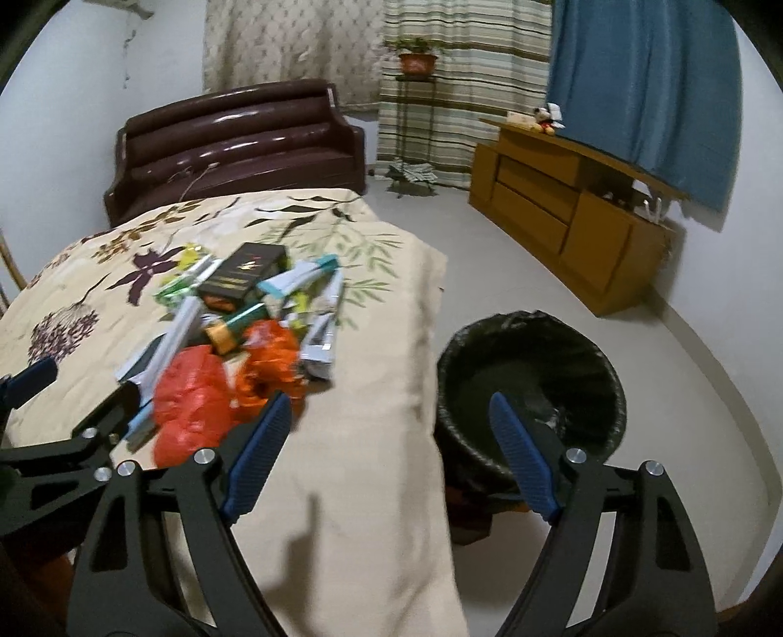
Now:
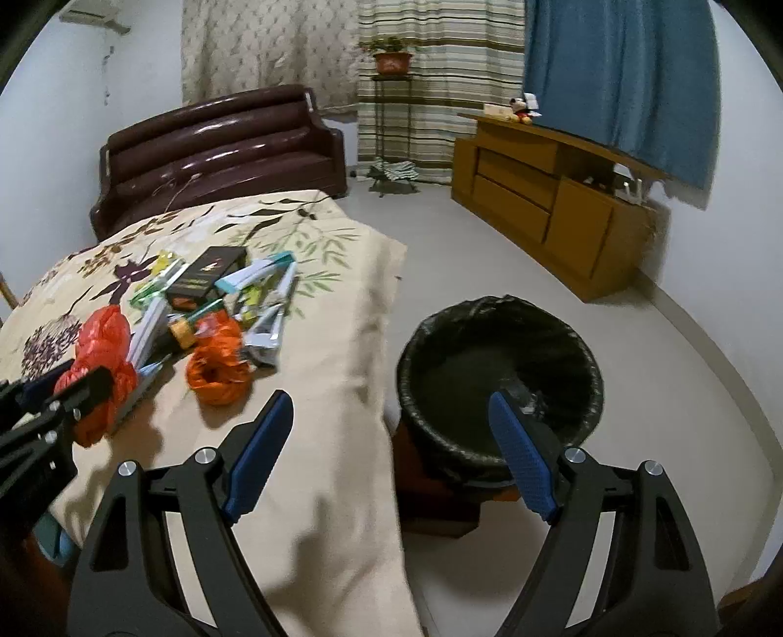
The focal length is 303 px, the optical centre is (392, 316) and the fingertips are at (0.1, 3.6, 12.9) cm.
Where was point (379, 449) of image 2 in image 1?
[432, 466]
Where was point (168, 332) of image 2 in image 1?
[203, 336]
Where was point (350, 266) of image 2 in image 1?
[398, 275]
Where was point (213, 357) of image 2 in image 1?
[267, 372]
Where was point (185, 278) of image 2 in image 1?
[220, 275]
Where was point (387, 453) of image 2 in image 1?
[439, 470]
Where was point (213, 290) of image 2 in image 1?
[252, 292]
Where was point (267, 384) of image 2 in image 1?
[322, 400]
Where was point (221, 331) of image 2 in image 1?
[276, 343]
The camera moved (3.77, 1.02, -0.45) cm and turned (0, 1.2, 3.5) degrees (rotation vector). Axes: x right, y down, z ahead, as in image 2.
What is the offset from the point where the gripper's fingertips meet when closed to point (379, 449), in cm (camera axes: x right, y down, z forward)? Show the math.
Same point in image 1: (432, 466)
Lens distortion: too large to triangulate
Estimated depth: about 18.5 cm
Right of the camera: about -0.8 cm
Down from the camera: about 8.7 cm
From the fingertips = (right, down, depth) - fingertips = (-0.8, 8.7, 18.5) - (0.1, 3.6, 12.9) = (-0.9, 5.1, 5.6) cm
Is that point where the fingertips would close? no
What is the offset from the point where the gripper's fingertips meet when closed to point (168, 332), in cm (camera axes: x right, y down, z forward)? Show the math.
Same point in image 1: (203, 336)
Lens distortion: too large to triangulate
Estimated depth: about 19.3 cm
Right of the camera: about -17.9 cm
Down from the camera: about 1.3 cm
From the fingertips = (right, down, depth) - fingertips = (-17.9, 1.3, 19.3) - (0.1, 3.6, 12.9) = (-18.0, -2.3, 6.4) cm
Is that point where the fingertips would close? no
